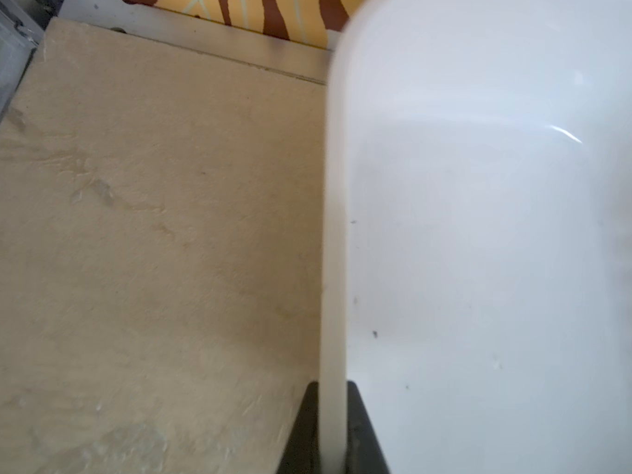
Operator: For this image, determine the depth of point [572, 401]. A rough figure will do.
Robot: Its depth is about 0.13 m.
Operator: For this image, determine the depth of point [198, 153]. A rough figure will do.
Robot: Its depth is about 0.16 m.
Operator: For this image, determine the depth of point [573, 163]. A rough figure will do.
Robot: Its depth is about 0.15 m.
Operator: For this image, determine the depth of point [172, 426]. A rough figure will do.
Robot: Its depth is about 0.14 m.
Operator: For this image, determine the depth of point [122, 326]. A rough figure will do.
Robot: Its depth is about 0.15 m.
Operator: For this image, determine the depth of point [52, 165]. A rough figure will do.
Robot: Its depth is about 0.16 m.
